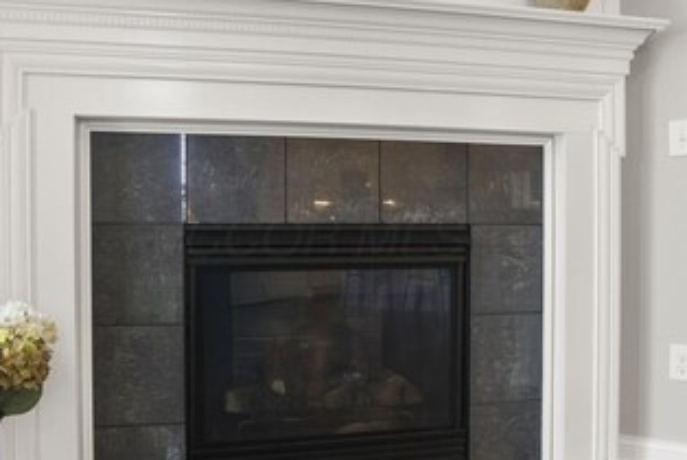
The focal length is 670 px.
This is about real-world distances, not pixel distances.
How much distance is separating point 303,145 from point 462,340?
814mm

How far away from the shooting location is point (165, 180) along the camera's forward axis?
6.28ft

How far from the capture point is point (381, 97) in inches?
77.5

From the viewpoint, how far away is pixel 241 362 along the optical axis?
2.05m

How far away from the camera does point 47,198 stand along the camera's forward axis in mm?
1753

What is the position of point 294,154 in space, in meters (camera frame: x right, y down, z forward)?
(-0.15, -0.23, 2.00)

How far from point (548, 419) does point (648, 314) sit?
49cm

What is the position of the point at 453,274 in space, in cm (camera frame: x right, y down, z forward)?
(35, 15, 217)

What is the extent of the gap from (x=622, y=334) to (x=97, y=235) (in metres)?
1.71

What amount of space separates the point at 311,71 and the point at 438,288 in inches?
31.6

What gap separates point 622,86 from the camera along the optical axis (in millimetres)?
2160

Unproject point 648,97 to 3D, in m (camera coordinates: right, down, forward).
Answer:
(1.00, -0.44, 2.24)

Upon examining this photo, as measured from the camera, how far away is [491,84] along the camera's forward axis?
6.70 ft

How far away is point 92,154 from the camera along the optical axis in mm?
1866

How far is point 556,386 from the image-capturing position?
216cm

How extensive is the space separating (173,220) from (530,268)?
1149 mm

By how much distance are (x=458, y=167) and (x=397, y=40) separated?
451mm

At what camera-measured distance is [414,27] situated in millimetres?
1941
